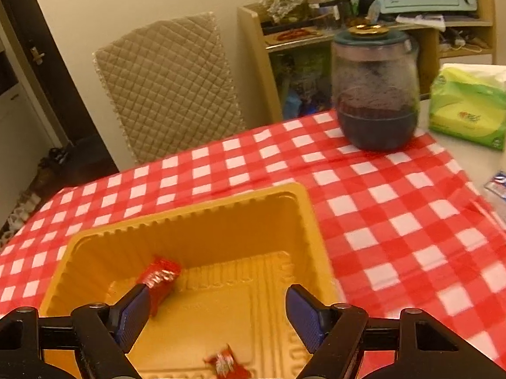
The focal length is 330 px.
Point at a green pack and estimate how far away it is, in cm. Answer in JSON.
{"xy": [470, 102], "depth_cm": 34.7}
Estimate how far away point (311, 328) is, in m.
0.10
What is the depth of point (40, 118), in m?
2.71
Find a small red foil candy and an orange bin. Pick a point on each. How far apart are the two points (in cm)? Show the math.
Small red foil candy: at (159, 275), depth ≈ 31.6 cm
Orange bin: at (242, 248), depth ≈ 34.0 cm
Difference across the image ≈ 8.7 cm
Depth difference = 34.0 − 31.6 = 2.4 cm
Straight-line distance = √(difference across the image² + depth difference²) = √(8.7² + 2.4²) = 9.0 cm
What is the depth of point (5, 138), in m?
2.21
